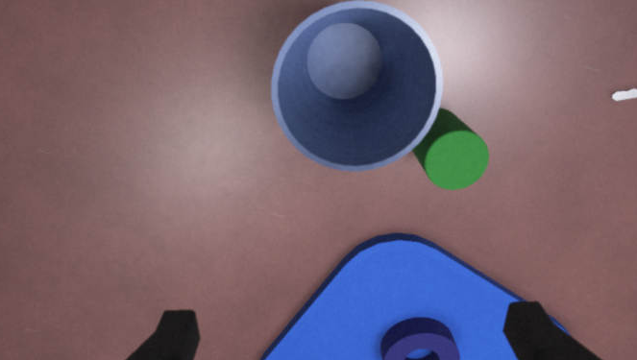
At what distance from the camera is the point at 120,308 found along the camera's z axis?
369 millimetres

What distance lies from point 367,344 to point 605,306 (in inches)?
8.54

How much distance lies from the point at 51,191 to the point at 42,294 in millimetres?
102

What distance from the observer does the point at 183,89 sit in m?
0.290

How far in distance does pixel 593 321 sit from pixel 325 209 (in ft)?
0.893

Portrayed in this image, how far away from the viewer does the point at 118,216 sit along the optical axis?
0.331 metres

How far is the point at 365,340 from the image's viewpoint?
383mm

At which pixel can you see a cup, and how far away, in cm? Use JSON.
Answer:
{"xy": [356, 85], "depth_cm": 28.5}

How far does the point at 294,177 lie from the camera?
1.044 feet

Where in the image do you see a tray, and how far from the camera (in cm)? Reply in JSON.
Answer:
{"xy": [385, 298], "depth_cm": 36.3}

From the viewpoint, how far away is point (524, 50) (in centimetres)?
28.0

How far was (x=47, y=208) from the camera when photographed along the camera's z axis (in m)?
0.328

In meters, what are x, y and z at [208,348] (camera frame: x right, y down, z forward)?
(-0.101, 0.154, 0.389)

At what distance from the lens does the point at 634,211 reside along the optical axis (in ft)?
1.093

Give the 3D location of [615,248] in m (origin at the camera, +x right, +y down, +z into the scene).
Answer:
(0.250, 0.057, 0.348)

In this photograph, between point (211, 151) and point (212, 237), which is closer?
point (211, 151)

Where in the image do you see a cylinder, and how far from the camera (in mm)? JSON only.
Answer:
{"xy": [452, 153], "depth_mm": 253}
